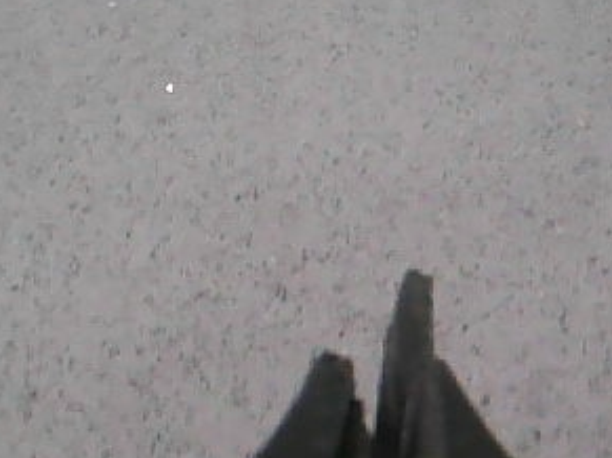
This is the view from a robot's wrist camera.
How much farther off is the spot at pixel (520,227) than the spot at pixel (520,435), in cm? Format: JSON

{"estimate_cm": 7.6}

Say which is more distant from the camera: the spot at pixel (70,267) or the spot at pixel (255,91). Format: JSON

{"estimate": "spot at pixel (255,91)"}

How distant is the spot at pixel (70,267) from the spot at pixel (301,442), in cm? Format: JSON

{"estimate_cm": 30.1}

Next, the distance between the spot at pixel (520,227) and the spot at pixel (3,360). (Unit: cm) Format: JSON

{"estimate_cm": 18.5}

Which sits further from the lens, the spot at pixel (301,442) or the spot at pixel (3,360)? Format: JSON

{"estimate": "spot at pixel (3,360)"}

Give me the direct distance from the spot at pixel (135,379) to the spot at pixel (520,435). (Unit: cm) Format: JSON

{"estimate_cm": 12.3}

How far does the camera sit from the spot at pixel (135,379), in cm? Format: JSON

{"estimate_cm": 33.6}

